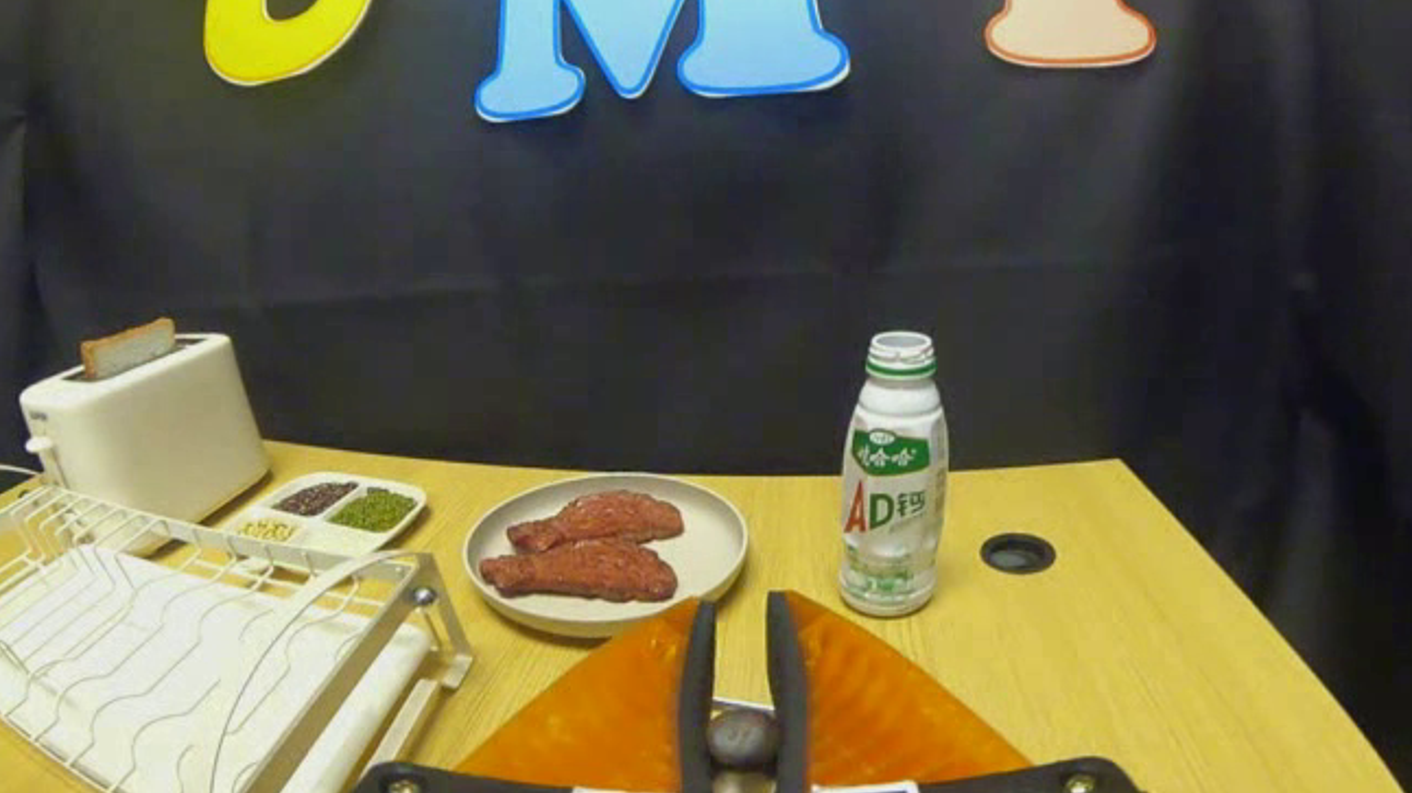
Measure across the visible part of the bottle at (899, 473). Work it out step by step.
Actual span ≈ 5.8 cm
Edge pixels: (841, 472), (946, 475)
Span in the image = √((946 − 841)² + (475 − 472)²) = 105 px
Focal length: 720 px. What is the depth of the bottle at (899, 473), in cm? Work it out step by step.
Depth = focal length × actual span / span in the image = 720 × 5.8 / 105 = 39.8 cm
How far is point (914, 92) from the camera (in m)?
0.569
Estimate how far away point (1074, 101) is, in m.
0.556
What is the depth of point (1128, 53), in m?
0.539
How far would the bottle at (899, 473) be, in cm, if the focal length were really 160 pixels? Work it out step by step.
Depth = focal length × actual span / span in the image = 160 × 5.8 / 105 = 8.8 cm
